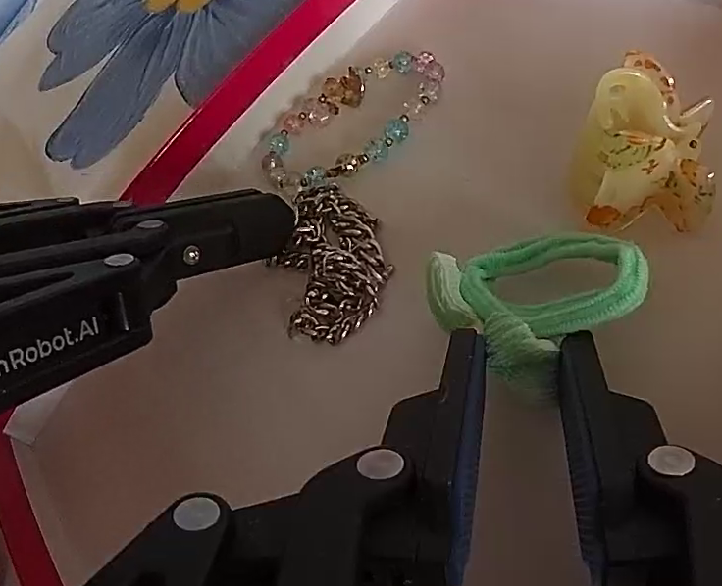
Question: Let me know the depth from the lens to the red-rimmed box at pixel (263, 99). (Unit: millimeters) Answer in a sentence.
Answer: Measured from the camera, the red-rimmed box at pixel (263, 99) is 224 mm away.

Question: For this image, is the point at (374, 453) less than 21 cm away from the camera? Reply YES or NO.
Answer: YES.

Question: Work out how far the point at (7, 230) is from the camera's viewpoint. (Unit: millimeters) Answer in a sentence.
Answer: The distance from the camera to the point at (7, 230) is 160 mm.

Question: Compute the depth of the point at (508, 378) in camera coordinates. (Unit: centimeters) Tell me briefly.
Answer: The point at (508, 378) sits 13 cm from the camera.

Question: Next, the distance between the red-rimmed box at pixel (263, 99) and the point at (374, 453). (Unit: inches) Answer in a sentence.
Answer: The distance from the red-rimmed box at pixel (263, 99) to the point at (374, 453) is 7 in.

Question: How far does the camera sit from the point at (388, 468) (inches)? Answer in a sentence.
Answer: Along the camera's viewing axis, the point at (388, 468) is 3 in out.

